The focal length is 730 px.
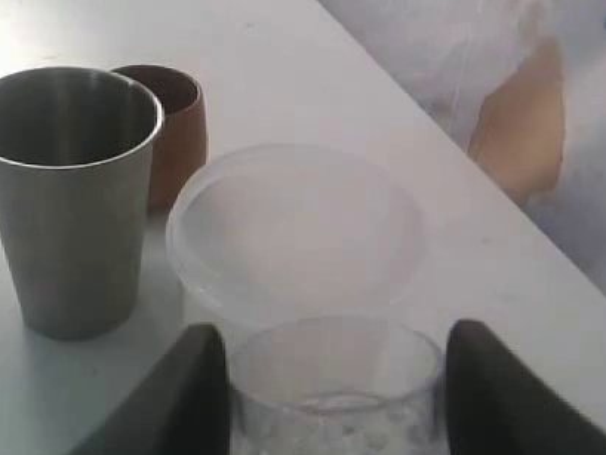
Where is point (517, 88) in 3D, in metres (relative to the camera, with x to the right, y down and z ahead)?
(0.182, -0.118, 0.613)

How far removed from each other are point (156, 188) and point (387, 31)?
40.5 centimetres

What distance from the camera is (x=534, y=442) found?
8.1 centimetres

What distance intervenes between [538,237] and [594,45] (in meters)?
0.148

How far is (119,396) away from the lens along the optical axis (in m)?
0.373

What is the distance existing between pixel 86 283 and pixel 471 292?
0.244m

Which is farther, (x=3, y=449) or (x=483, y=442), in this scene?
(x=3, y=449)

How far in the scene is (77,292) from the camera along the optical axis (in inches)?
14.71

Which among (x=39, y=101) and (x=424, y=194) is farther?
(x=424, y=194)

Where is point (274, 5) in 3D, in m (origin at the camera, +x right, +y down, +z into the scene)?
(-0.032, -0.251, 0.817)

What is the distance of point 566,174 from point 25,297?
409 millimetres

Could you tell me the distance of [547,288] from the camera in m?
0.495

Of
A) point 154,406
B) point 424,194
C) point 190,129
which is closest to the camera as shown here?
point 154,406

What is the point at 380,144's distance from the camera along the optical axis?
0.612 meters

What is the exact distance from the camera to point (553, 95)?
57.8 centimetres

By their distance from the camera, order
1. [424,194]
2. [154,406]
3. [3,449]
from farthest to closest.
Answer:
[424,194]
[3,449]
[154,406]

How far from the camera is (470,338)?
109 millimetres

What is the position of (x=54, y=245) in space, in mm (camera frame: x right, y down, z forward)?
(-118, 8, 350)

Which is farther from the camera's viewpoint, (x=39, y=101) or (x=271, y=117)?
(x=271, y=117)

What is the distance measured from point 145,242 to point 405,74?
1.305 ft

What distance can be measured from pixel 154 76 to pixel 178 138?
0.056m

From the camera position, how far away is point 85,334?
1.290 feet

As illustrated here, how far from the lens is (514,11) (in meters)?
0.603
